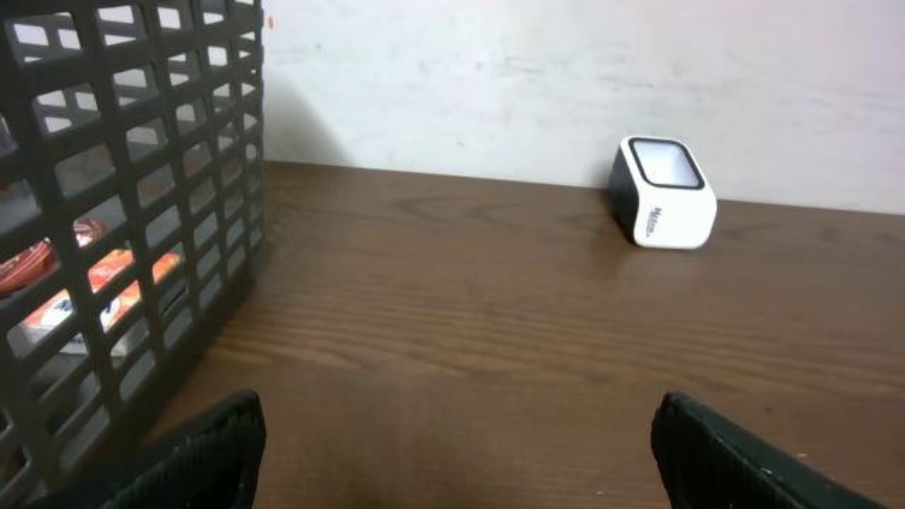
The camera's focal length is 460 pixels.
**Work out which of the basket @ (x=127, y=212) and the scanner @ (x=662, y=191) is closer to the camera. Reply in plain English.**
Of the basket @ (x=127, y=212) and the scanner @ (x=662, y=191), the shallower in depth is the basket.

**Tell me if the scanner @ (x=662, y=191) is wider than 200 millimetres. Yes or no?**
no

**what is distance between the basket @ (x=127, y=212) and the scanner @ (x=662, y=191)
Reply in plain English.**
In the real scene, the basket @ (x=127, y=212) and the scanner @ (x=662, y=191) are separated by 444 millimetres, point to point.

